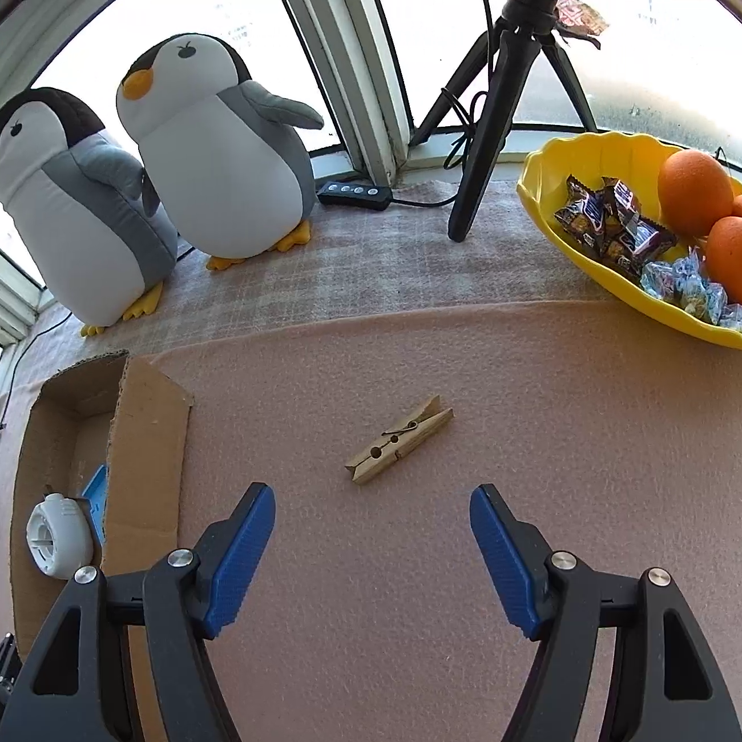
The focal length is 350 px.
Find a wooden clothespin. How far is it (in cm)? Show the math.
Location: (424, 421)
Endpoints: (353, 476), (440, 408)
Apparent size = √((440 - 353)² + (476 - 408)²) = 110 px
True size ≈ 5.6 cm
Distance = focal length × true size / apparent size = 350 × 5.6 / 110 = 17.8 cm
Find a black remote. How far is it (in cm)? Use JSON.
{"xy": [342, 194], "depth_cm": 27.3}
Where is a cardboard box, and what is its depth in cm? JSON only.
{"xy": [129, 415], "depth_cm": 16.4}
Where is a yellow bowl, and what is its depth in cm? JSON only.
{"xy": [580, 158], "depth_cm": 19.1}
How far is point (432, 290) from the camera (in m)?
0.219
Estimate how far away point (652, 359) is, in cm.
15.9
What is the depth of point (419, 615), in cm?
14.3
